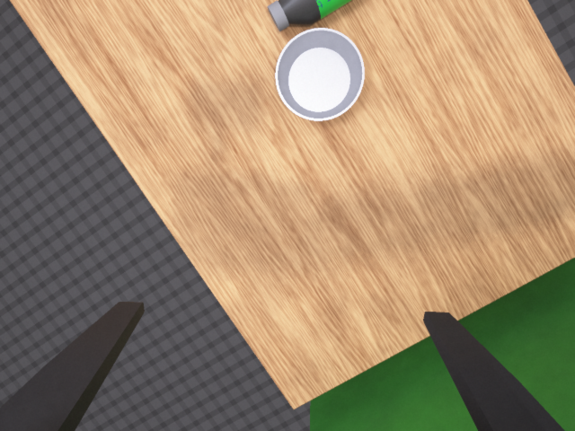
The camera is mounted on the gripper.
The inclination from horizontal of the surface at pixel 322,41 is 63 deg.
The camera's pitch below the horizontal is 80 deg.
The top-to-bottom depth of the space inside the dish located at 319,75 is 2.8 centimetres.
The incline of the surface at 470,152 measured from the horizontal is 0 deg.
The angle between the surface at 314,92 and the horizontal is 0 deg.
